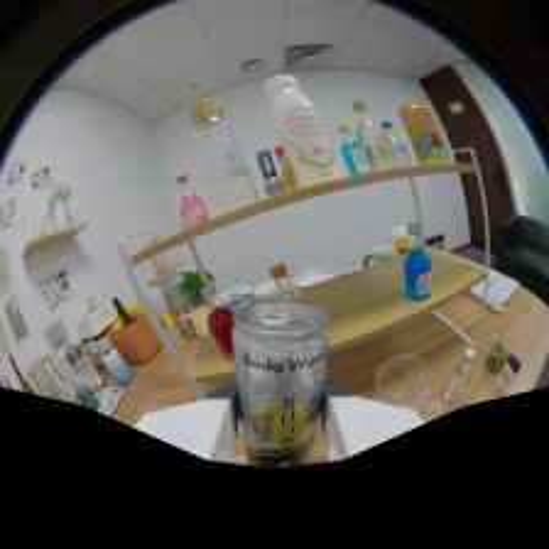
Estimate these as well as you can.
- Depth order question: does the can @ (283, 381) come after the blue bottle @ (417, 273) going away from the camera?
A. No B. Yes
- A
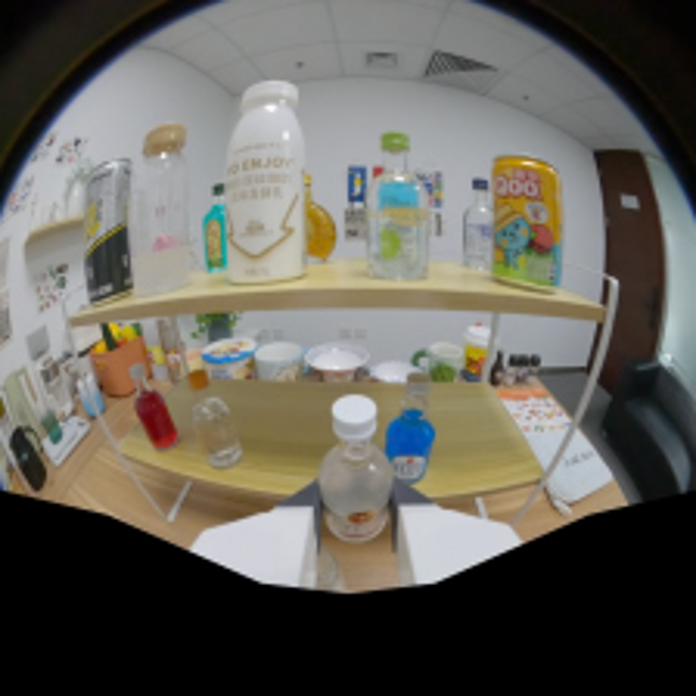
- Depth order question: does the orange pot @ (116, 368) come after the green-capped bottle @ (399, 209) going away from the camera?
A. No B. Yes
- B
